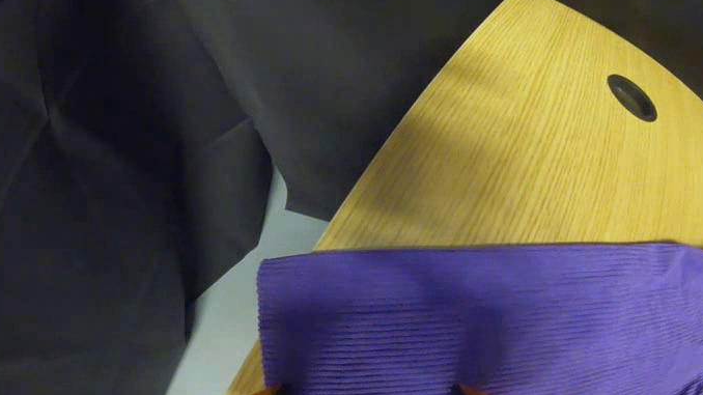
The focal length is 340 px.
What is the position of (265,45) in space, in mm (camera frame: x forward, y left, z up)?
(408, 117, 247)

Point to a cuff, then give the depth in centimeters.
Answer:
(317, 371), 12.4 centimeters

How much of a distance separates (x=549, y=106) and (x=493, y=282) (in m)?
0.14

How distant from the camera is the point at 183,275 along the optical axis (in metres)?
0.64

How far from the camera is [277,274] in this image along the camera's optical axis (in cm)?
14.1

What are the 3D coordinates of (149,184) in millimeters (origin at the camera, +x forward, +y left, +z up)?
(449, 310, 41)

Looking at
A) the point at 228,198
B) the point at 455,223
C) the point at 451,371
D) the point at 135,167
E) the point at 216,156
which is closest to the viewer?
the point at 451,371

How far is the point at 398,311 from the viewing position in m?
0.13

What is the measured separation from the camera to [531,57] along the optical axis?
0.20 metres

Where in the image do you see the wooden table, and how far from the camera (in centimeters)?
[535, 153], 16.8 centimeters

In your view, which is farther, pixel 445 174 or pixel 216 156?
pixel 216 156

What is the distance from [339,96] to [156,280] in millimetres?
477

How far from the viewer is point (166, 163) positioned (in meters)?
0.48

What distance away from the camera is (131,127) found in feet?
1.24

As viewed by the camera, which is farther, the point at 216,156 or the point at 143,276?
the point at 216,156

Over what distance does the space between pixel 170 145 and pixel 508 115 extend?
0.48 metres

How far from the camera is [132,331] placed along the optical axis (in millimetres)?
467

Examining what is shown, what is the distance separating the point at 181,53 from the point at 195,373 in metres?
0.89

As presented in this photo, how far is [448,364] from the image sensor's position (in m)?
0.12
